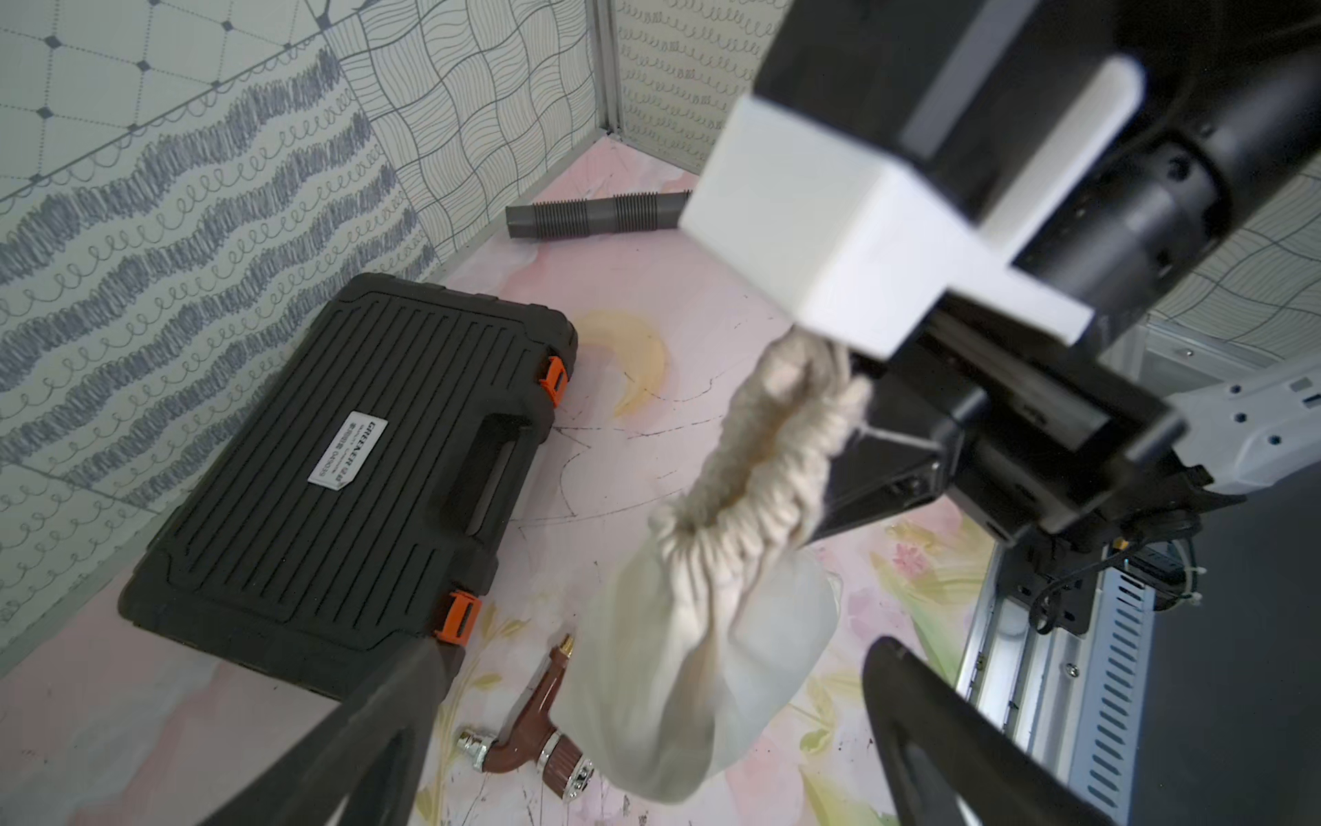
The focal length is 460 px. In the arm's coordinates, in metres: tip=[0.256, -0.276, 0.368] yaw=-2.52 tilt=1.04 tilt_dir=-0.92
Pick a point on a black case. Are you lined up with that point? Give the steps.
Black case: at (322, 501)
Where the gripper would land if lowered straight down: (677, 704)
Error right in the image ≈ -0.306 m
Error up in the image ≈ 0.143 m
Image right, in the arm's axes = (cos(yaw), sin(yaw)) = (cos(-2.52), sin(-2.52)) = (-0.813, -0.582)
Image up, in the arm's axes = (-sin(yaw), cos(yaw)) = (0.582, -0.813)
Move = error right × image right + error up × image up = -0.306 × (-0.813, -0.582) + 0.143 × (0.582, -0.813) = (0.332, 0.062) m
Goal = tip + move = (0.256, -0.276) + (0.332, 0.062) = (0.588, -0.214) m
Length of the move = √(0.332² + 0.062²) = 0.338 m
Lined up (within 0.02 m)? 0.338 ≥ 0.02, so no
